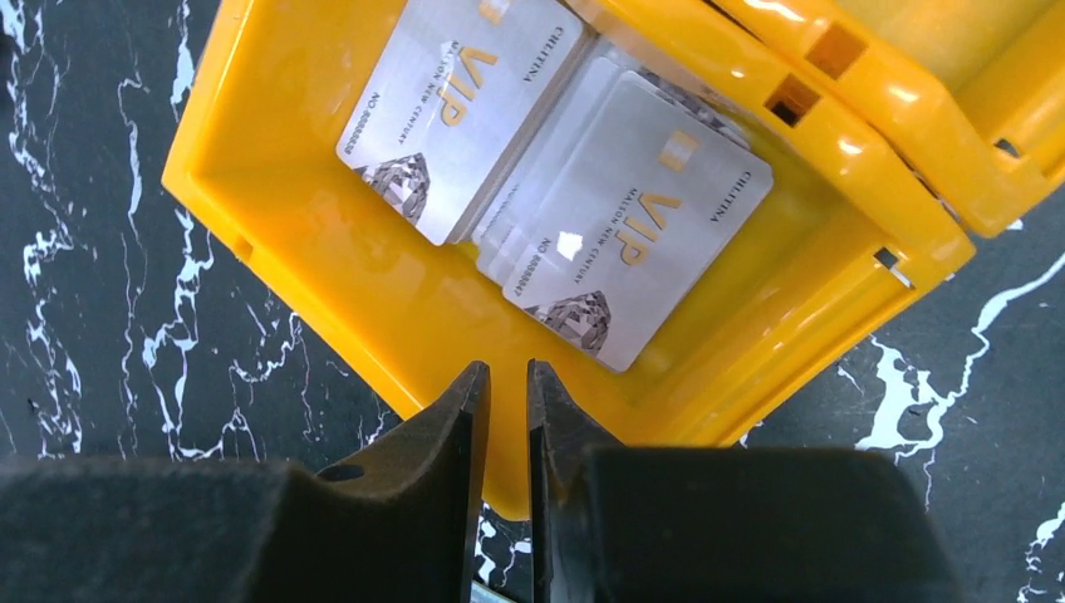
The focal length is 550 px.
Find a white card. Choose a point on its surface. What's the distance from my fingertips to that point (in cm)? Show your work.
Where the fingertips would meet: pixel (504, 371), depth: about 14.9 cm
White card: pixel (475, 55), depth: about 17.2 cm
Forward = object depth - fingertip depth = 17.2 - 14.9 = 2.3 cm
Right of the fingertips: about -1.1 cm
Down from the fingertips: about -9.7 cm
Distance = sqrt(forward^2 + right^2 + down^2) = sqrt(2.3^2 + (-1.1)^2 + (-9.7)^2) = 10.0 cm
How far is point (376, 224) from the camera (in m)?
0.187
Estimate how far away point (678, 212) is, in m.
0.173
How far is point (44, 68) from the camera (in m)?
0.283
